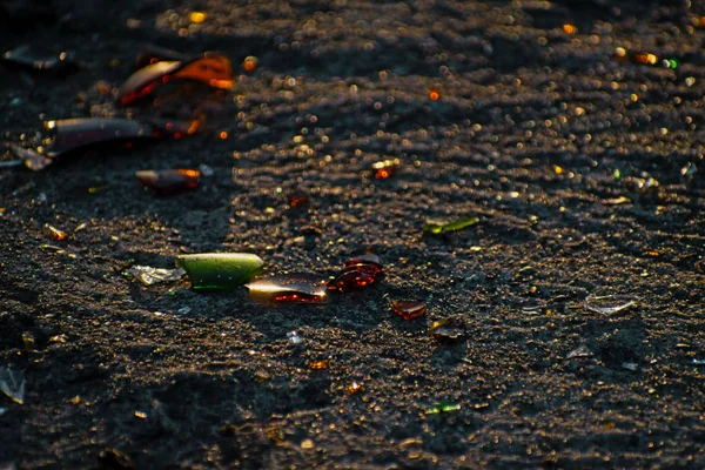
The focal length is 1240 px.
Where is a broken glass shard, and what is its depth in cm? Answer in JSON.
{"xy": [174, 71], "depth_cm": 68.9}
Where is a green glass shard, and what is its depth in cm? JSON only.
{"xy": [220, 269], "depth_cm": 55.4}
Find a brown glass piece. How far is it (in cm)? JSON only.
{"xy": [93, 133], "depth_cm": 64.0}
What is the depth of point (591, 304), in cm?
54.1
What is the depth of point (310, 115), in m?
0.68
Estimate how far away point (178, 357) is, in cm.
51.3
